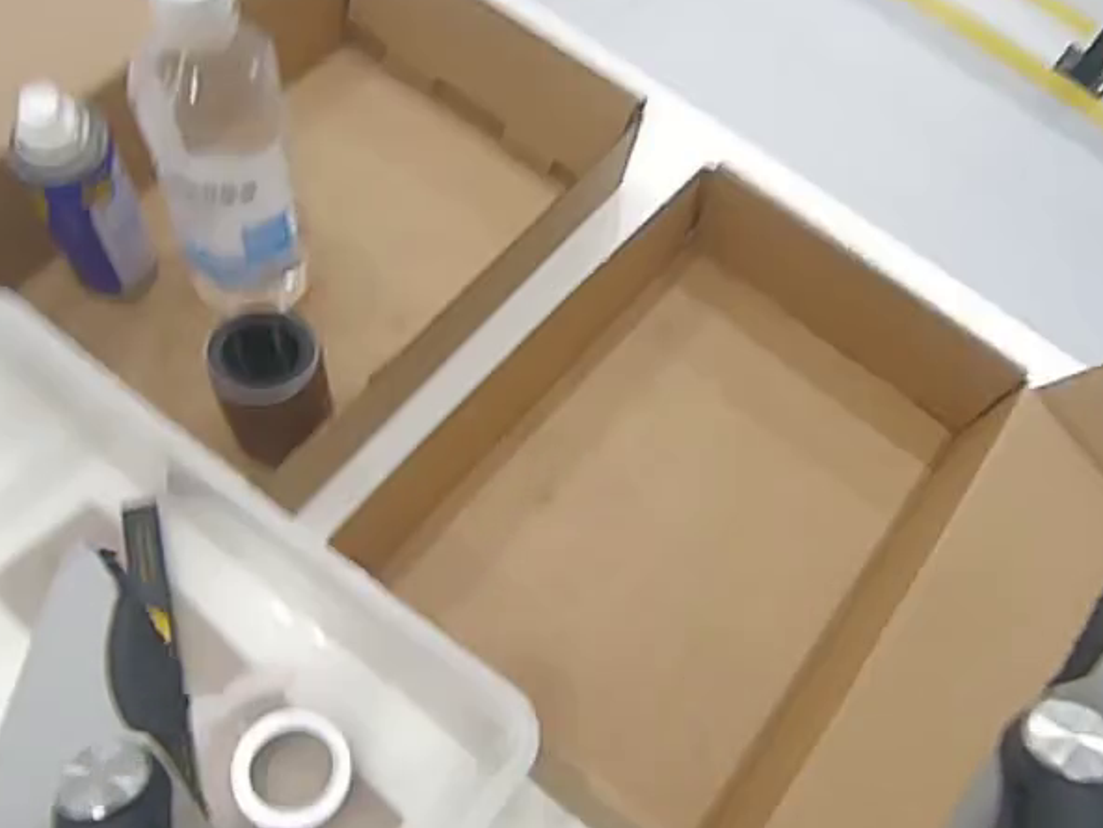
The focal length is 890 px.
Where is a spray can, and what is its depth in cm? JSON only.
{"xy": [62, 146], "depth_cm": 38.2}
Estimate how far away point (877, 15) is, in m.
2.018
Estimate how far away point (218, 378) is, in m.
0.386
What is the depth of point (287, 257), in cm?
44.8
